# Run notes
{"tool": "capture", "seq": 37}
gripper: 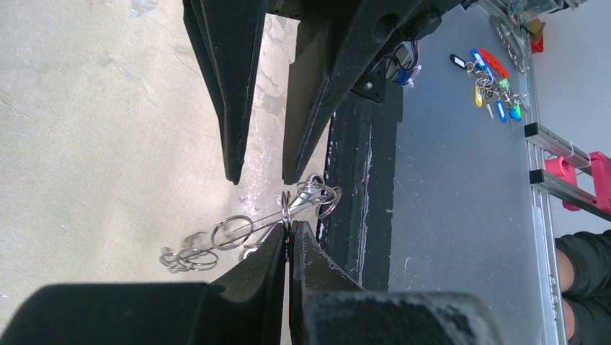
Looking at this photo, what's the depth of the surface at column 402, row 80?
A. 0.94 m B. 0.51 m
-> B.
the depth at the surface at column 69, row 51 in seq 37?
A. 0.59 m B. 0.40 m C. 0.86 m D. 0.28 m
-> D.
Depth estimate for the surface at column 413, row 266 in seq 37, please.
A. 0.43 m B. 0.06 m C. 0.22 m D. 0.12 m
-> A.
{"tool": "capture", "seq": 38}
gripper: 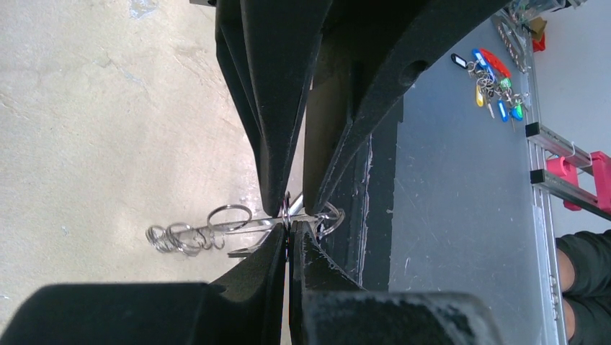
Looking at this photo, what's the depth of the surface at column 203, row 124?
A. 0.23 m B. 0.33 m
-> B.
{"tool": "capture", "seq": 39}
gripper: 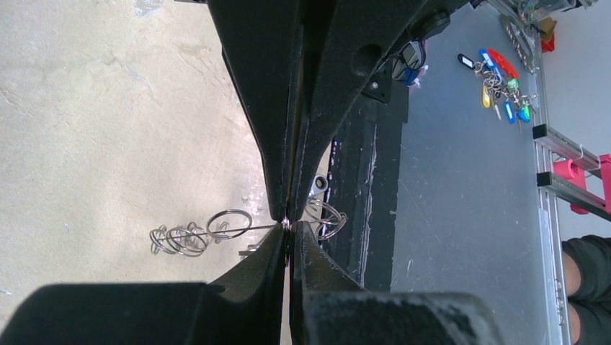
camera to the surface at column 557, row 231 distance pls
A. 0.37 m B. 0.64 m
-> B.
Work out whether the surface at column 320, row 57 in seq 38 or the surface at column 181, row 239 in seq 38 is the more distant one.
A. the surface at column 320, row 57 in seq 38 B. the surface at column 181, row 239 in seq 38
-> B.
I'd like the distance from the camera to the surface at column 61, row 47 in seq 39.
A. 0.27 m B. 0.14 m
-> A.
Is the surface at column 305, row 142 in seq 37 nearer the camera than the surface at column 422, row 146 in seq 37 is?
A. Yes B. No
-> A.
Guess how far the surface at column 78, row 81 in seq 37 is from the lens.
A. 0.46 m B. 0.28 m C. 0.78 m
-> B.
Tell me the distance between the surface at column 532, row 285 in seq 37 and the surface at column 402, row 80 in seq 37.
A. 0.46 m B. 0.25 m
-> A.
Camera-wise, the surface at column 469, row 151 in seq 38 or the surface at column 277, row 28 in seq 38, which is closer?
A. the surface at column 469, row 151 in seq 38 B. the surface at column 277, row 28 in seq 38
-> B.
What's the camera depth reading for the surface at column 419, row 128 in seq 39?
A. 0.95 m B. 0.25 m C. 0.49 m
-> C.
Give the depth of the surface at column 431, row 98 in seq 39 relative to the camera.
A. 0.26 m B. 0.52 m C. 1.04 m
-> B.
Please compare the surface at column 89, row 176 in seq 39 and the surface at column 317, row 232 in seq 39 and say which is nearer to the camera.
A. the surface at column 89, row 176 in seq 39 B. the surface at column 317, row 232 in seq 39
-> A.
